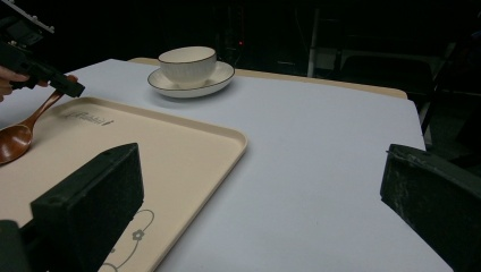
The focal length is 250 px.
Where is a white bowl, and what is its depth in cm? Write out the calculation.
Location: (179, 67)
Endpoints: (163, 72), (215, 62)
Apparent size = √((215 − 163)² + (72 − 62)²) = 53 px
Real size ≈ 10.1 cm
Distance = focal length × real size ÷ apparent size = 250 × 10.1 ÷ 53 = 47.6 cm
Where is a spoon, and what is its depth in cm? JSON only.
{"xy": [17, 133], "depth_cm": 35.8}
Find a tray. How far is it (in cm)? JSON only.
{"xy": [191, 150], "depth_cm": 34.1}
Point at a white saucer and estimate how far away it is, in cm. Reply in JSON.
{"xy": [219, 79], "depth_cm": 51.3}
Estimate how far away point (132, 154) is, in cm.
8.0
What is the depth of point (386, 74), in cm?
113.7
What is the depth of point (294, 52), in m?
1.958
